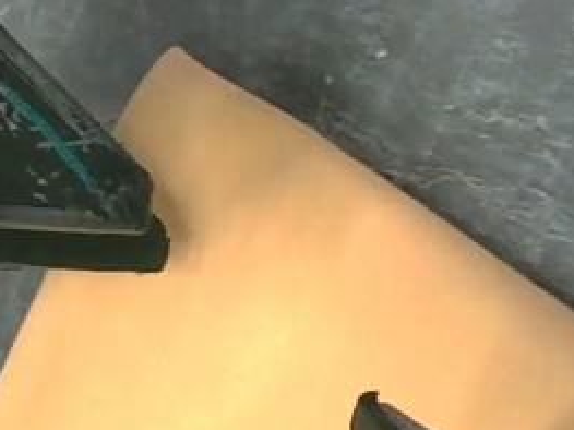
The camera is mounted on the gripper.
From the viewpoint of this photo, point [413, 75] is 233mm away.
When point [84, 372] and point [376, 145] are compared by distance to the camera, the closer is point [376, 145].
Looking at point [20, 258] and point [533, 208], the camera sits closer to point [533, 208].
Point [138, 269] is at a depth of 252mm.
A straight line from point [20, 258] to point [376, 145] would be 97mm long.
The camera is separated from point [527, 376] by 197mm.
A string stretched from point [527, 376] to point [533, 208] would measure 35mm.
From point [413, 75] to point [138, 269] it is 86mm.
